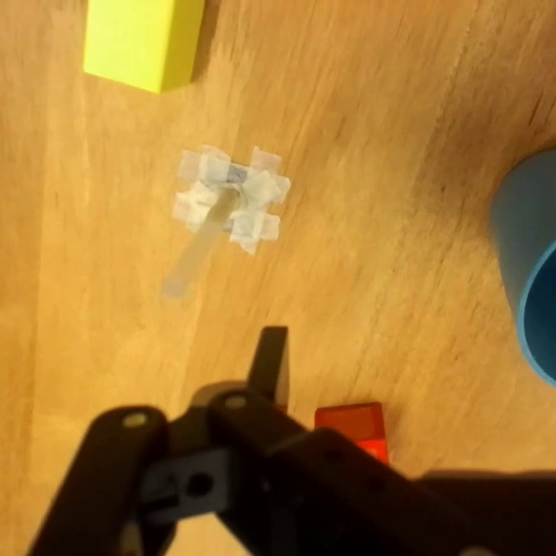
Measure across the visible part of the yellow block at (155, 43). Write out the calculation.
True span ≈ 3.8 cm
Opposite edges: (86, 38), (196, 47)
Span in the image = √((196 - 86)² + (47 - 38)²) = 110 px
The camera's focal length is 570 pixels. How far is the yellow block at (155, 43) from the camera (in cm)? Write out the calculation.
Depth = focal length × true span / span in the image = 570 × 3.8 / 110 = 19.7 cm
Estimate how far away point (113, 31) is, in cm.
19.1
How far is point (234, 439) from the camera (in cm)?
10.7
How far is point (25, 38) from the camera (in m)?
0.219
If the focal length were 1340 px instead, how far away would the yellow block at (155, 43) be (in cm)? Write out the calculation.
Depth = focal length × true span / span in the image = 1340 × 3.8 / 110 = 46.3 cm
